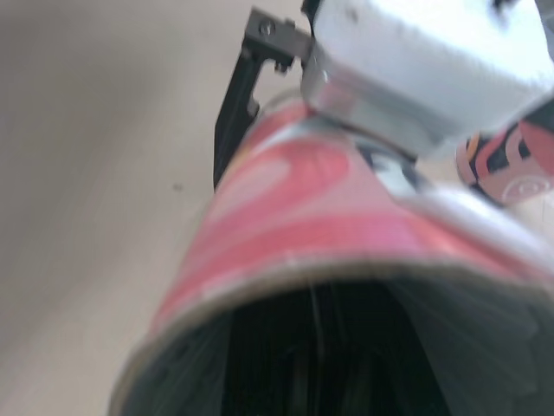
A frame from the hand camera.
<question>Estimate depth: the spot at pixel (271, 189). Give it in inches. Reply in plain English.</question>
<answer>2.6 in or so.</answer>
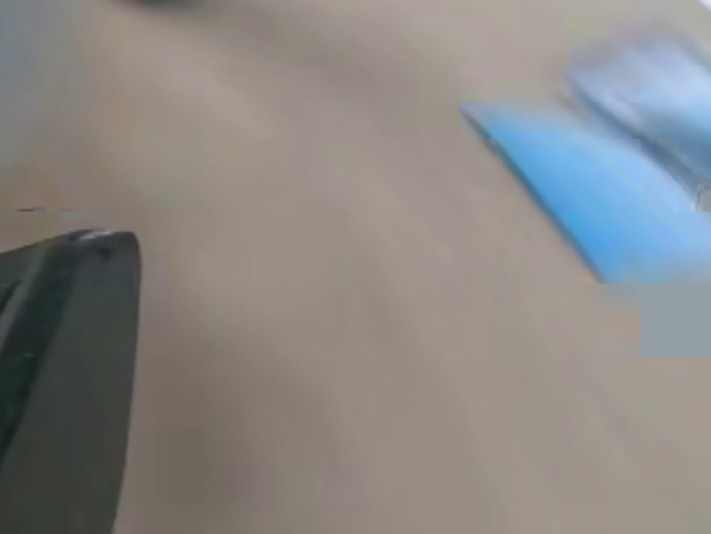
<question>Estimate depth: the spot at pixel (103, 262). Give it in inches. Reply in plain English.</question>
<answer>3.4 in or so.</answer>
